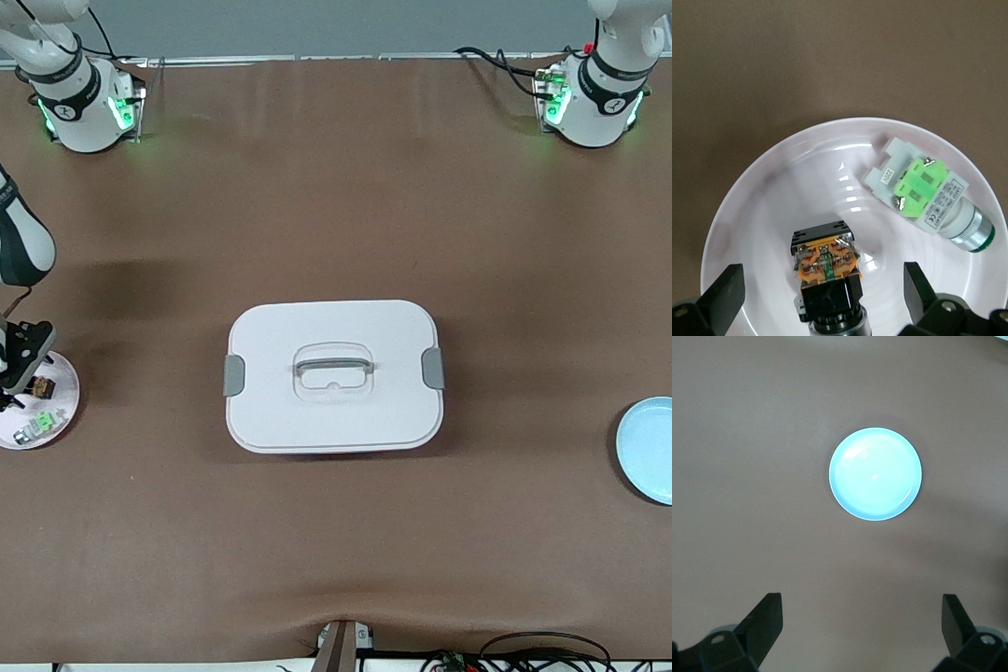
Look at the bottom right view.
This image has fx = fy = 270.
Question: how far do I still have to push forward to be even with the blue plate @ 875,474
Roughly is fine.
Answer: ~0.41 meters

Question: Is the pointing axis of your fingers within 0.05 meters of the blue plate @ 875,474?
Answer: no

